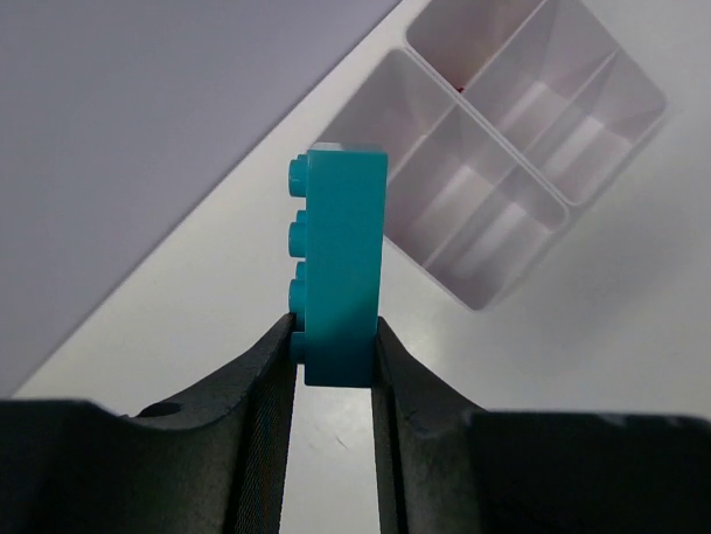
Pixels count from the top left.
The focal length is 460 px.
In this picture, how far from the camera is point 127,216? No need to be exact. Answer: 41 centimeters or so.
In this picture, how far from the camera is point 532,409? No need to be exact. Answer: 36 centimeters or so.
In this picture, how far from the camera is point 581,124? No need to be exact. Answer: 37 centimeters or so.
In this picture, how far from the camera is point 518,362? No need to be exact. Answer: 37 centimeters or so.
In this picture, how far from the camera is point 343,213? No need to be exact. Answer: 11 centimeters or so.
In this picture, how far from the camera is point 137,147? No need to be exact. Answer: 36 centimeters or so.
